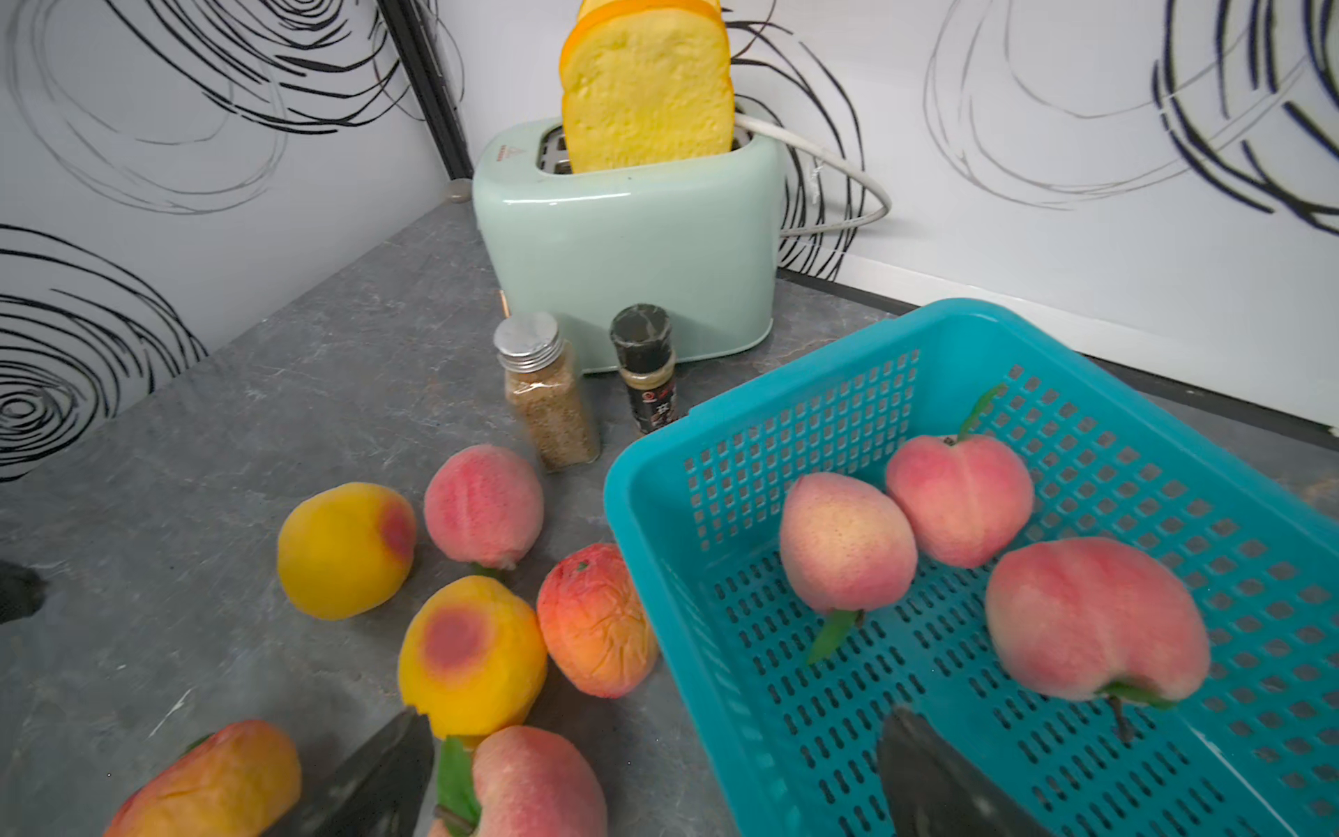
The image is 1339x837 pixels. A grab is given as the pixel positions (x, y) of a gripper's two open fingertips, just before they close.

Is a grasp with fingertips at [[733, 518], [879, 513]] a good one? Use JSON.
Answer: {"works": false, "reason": "blocked"}

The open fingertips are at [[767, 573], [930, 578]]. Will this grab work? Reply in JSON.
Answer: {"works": true}

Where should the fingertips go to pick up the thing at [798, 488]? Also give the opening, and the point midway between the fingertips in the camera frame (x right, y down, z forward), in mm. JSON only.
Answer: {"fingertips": [[766, 573], [923, 543]], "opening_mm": 89, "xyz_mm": [105, 74, 260]}

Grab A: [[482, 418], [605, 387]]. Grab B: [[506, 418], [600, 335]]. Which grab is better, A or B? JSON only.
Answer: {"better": "B", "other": "slips"}

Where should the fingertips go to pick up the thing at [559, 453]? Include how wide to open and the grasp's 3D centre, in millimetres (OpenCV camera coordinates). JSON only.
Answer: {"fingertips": [[494, 376], [584, 361]], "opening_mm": 61, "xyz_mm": [-79, -30, 317]}

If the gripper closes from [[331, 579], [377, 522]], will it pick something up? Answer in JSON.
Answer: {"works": false, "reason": "too_narrow"}

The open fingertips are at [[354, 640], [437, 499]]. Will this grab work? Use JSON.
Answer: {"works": false, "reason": "slips"}

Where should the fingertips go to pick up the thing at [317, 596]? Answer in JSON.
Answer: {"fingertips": [[292, 617], [407, 492]]}

